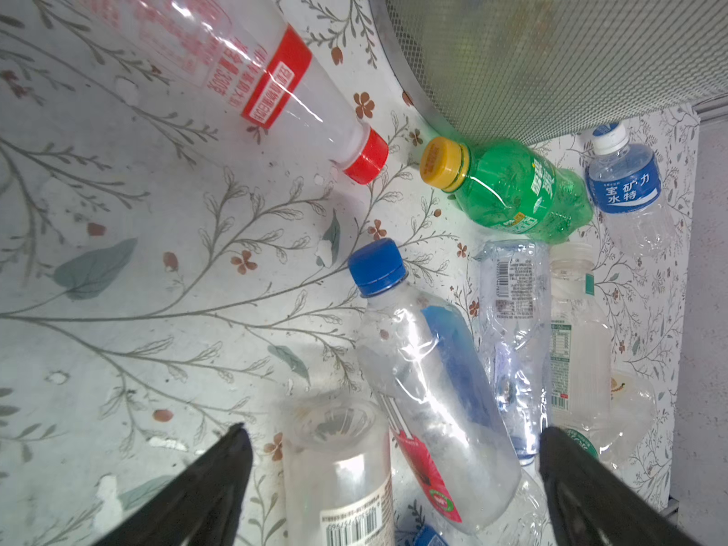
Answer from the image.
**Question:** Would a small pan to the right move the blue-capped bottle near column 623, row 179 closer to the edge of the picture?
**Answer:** No

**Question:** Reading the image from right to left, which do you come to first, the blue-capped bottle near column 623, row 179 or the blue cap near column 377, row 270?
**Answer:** The blue-capped bottle

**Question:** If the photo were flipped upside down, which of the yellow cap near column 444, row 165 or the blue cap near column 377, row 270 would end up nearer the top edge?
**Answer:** The blue cap

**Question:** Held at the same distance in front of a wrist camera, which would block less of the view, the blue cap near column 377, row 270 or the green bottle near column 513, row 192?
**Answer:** The blue cap

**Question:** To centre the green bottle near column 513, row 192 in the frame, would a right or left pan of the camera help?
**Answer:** Right

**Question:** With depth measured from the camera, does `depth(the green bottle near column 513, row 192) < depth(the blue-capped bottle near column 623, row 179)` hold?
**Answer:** Yes

